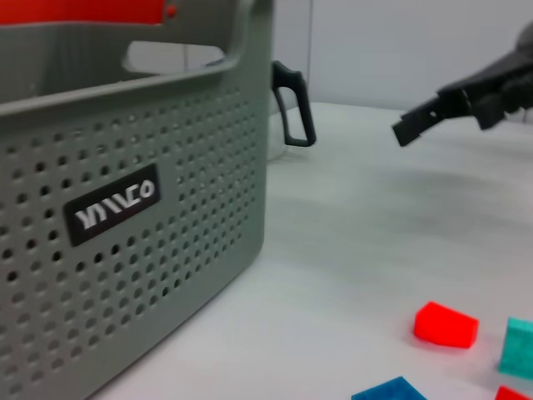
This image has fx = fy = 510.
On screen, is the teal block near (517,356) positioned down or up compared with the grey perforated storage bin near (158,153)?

down

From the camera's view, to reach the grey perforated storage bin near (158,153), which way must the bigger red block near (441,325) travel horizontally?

left

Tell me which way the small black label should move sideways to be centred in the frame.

right

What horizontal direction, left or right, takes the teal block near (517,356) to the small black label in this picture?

left

